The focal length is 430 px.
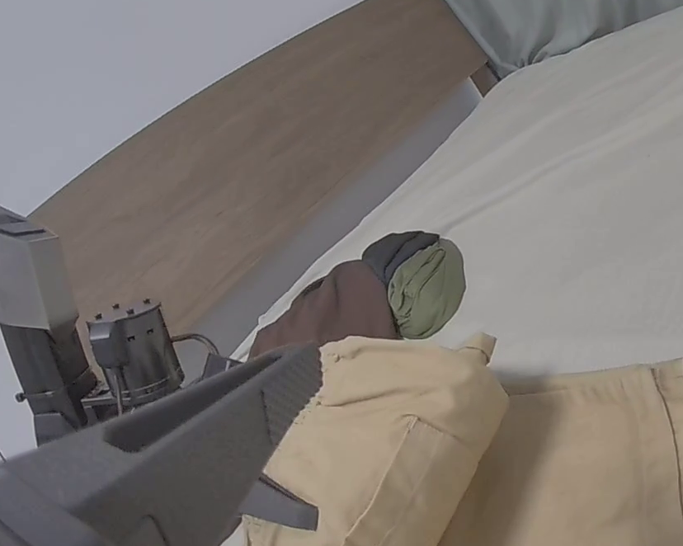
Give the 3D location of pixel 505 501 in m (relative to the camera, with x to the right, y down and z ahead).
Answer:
(0.100, 0.167, 0.286)

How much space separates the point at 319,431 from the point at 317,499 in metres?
0.04

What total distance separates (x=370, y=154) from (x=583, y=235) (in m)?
0.81

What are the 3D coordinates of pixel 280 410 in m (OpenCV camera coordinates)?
(-0.014, 0.029, 0.098)

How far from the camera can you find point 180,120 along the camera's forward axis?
3.258 ft

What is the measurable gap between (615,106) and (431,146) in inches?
28.35

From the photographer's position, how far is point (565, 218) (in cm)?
46.3

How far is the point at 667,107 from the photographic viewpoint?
435 mm

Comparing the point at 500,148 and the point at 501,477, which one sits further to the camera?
the point at 500,148

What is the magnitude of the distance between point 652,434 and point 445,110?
1214 mm

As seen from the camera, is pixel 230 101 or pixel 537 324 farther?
pixel 230 101

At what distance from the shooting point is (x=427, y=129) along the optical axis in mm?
1238

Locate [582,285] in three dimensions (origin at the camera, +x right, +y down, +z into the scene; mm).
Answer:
(220, 22, 365)

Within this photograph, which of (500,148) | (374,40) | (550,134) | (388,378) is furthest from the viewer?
(374,40)

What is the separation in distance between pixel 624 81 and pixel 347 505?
0.78 m

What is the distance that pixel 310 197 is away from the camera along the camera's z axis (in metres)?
1.09

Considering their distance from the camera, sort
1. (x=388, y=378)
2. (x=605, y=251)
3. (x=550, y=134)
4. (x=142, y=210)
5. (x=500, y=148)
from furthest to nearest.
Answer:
(x=142, y=210)
(x=500, y=148)
(x=550, y=134)
(x=605, y=251)
(x=388, y=378)

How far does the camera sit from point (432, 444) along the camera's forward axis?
225 mm

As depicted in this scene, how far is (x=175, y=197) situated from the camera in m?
0.99

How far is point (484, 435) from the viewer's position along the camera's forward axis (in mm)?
248

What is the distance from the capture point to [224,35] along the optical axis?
1055 millimetres

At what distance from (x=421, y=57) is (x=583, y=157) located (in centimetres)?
85.1

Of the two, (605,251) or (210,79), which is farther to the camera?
(210,79)
